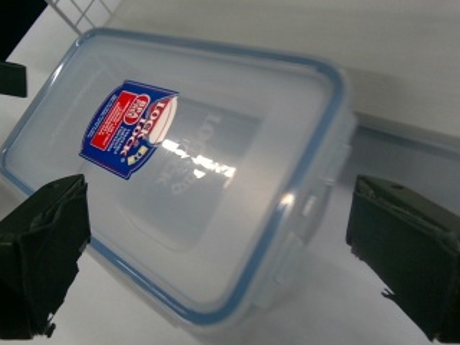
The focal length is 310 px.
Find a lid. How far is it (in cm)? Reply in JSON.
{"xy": [187, 121], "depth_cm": 14.8}
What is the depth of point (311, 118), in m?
0.124
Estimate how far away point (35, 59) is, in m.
0.383
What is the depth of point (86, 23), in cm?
35.8
